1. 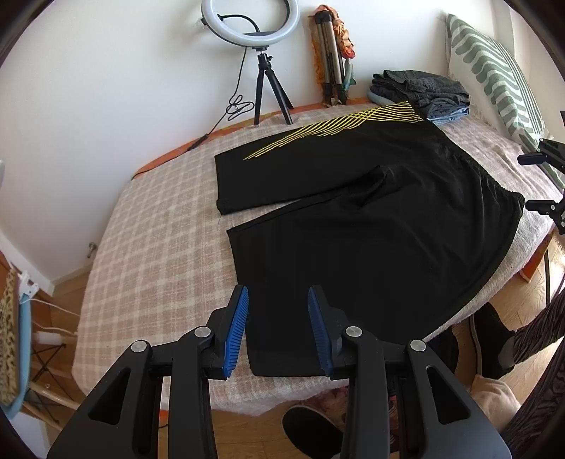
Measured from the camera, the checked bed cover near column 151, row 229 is 34.2 centimetres away.
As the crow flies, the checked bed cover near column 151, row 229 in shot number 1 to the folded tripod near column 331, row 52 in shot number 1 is 60.7 centimetres.
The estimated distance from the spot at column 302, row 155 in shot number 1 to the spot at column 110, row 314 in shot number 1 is 41.7 centimetres.
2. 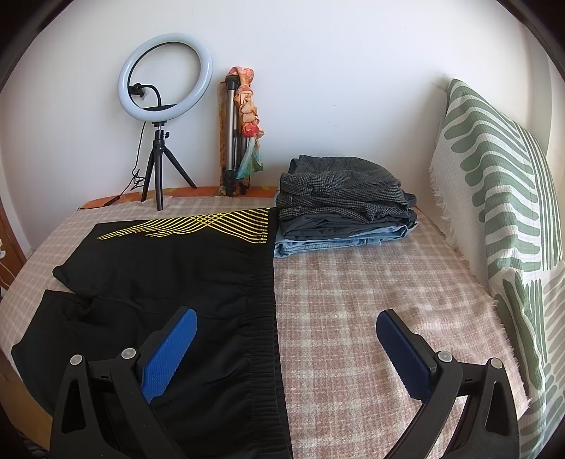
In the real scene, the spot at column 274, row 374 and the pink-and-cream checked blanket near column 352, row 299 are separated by 15.1 centimetres, point to point.
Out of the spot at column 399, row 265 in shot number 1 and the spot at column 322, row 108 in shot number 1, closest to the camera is the spot at column 399, row 265 in shot number 1.
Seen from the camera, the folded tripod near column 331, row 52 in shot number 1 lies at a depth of 41.7 centimetres.
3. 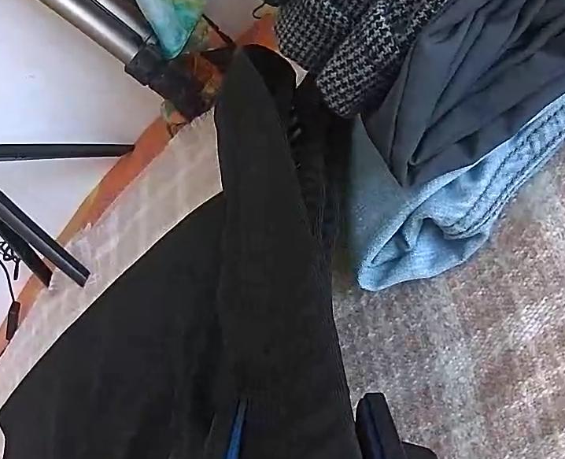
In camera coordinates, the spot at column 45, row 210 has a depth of 53.6 centimetres.
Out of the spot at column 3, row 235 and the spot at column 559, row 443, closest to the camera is the spot at column 559, row 443.
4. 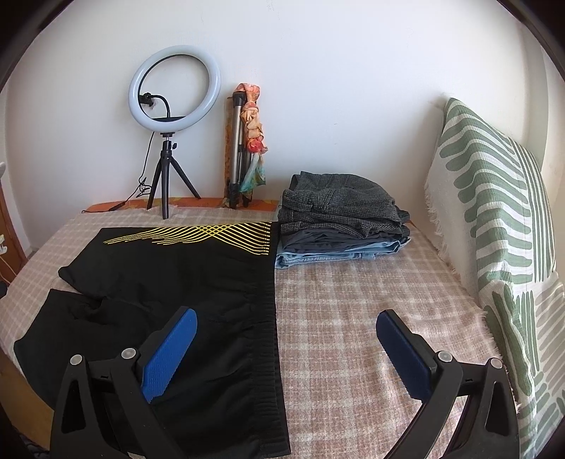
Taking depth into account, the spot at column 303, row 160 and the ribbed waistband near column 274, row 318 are 43.9 centimetres apart.
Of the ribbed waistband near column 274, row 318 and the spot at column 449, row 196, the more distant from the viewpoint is the spot at column 449, row 196.
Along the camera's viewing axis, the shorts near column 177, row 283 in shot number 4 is 31.7 centimetres out.
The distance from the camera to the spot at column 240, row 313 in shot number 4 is 28.0 centimetres.
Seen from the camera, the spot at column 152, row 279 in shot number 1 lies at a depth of 26.9 centimetres.
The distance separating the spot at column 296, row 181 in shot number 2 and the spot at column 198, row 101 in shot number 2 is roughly 36.9 centimetres.
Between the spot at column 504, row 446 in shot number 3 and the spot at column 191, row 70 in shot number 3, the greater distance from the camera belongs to the spot at column 191, row 70 in shot number 3.
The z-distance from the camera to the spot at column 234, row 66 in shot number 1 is 45.9 centimetres.
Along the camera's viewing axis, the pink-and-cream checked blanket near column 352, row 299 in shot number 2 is 28.9 centimetres out.
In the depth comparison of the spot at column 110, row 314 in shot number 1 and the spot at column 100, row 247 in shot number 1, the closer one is the spot at column 110, row 314 in shot number 1.
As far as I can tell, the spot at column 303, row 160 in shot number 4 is 56.2 centimetres from the camera.
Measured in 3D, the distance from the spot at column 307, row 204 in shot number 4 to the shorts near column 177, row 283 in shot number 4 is 25.8 centimetres.
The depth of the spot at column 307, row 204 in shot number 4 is 37.7 centimetres.
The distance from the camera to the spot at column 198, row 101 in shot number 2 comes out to 44.0 centimetres.
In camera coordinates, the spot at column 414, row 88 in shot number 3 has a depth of 12.3 centimetres.
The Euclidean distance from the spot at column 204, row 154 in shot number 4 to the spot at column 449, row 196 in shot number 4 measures 66.9 centimetres.
